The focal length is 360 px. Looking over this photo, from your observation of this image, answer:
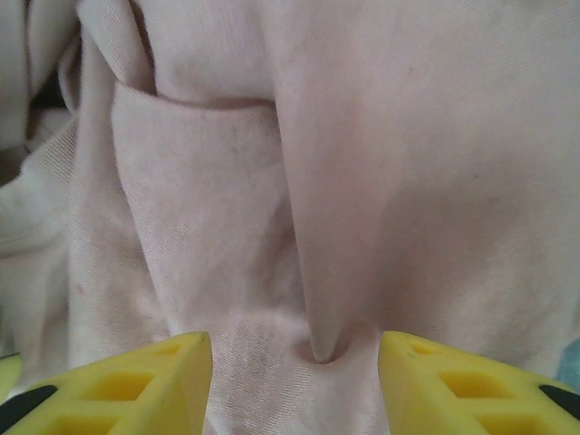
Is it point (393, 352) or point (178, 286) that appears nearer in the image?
point (393, 352)

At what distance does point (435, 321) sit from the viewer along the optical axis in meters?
0.108

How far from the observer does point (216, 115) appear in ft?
0.336

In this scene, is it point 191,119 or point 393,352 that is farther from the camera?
point 191,119

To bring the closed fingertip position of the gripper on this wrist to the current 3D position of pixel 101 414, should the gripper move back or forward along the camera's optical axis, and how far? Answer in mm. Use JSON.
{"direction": "back", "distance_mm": 36}

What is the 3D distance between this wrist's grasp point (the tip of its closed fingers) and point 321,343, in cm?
1.8

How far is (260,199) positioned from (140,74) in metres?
0.054

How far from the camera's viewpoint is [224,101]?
0.345 feet

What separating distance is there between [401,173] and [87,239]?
106 millimetres

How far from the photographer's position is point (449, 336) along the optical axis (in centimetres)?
10.7

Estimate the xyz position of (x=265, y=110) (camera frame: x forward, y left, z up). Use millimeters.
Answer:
(103, 8, 30)

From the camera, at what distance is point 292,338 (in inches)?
4.55

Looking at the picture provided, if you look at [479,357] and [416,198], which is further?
[416,198]

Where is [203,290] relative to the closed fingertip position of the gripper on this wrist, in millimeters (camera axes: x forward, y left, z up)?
(22, 30, 11)

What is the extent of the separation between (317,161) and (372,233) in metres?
0.028

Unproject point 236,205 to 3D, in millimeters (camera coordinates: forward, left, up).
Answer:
(110, 18, 3)

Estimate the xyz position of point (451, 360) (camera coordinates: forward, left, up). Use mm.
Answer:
(73, -33, -30)

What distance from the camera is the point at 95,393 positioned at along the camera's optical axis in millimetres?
66

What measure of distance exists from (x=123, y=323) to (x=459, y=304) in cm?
11.3

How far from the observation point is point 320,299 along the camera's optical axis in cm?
10.6

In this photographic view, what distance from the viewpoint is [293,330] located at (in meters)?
0.116

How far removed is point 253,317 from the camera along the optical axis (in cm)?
11.7

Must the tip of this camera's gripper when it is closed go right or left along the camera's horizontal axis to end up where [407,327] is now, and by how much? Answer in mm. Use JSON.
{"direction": "right", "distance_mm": 35}

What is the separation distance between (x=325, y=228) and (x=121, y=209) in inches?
2.90

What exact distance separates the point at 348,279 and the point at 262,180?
0.040 meters
